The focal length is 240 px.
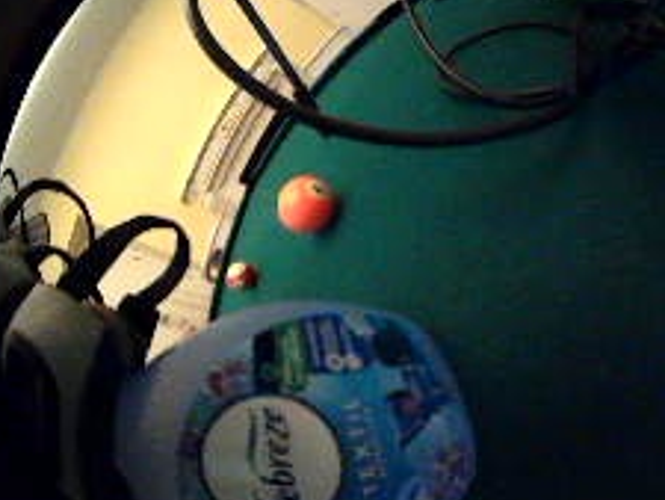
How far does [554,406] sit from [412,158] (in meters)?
0.19

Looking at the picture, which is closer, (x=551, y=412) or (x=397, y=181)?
(x=551, y=412)

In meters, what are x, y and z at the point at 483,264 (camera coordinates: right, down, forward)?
(0.073, 0.008, 0.103)

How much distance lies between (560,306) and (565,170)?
0.07 metres

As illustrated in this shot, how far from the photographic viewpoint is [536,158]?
0.09 m

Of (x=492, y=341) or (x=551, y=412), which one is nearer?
(x=551, y=412)

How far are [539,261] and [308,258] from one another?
0.24m

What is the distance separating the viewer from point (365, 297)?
176 millimetres

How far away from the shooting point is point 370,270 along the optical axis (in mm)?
180

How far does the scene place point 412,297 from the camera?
138 millimetres

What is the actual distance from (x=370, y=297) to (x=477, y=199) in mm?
98

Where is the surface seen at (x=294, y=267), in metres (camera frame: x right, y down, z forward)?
(-0.051, 0.024, 0.322)

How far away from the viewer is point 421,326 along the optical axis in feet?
0.41

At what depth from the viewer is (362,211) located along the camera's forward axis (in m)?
0.22

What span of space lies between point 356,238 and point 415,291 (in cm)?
8.8

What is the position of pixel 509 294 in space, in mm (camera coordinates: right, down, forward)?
(77, 21, 86)

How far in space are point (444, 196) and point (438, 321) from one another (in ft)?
0.25

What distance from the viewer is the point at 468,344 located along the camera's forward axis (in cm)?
9.6

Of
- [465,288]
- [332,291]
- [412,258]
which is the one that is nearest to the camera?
[465,288]

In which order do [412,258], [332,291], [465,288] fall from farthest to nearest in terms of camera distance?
1. [332,291]
2. [412,258]
3. [465,288]

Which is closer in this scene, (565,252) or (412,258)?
(565,252)

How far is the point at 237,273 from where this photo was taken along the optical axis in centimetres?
43.8

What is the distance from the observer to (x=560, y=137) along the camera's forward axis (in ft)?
0.25
